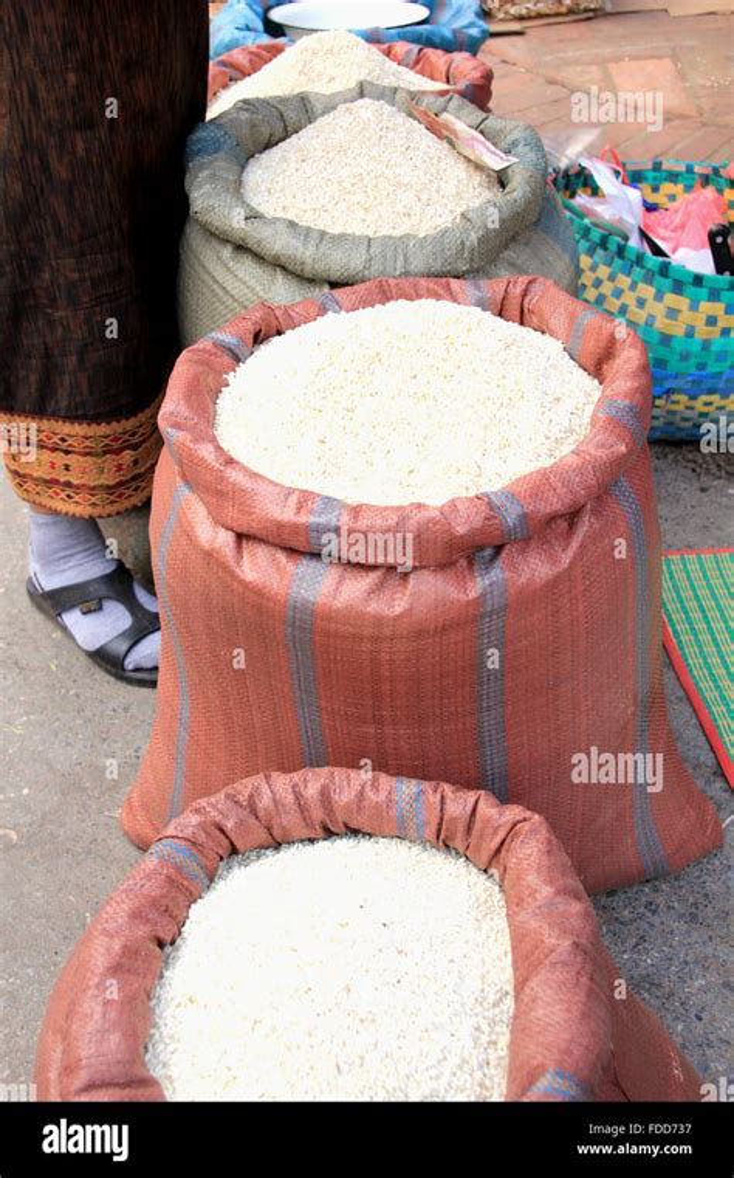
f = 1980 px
Width across the grey sock, please. Answer in a sentence.
The breadth of the grey sock is about 0.10 m.
What is the real-world size of the white rice pile @ (404, 405) at its longest? Answer in a sentence.
In real life, the white rice pile @ (404, 405) is about 0.38 m long.
Depth estimate for the sack of rice @ (352, 960), please. Answer in a sentence.
The distance between the camera and the sack of rice @ (352, 960) comes out to 1.75 m.
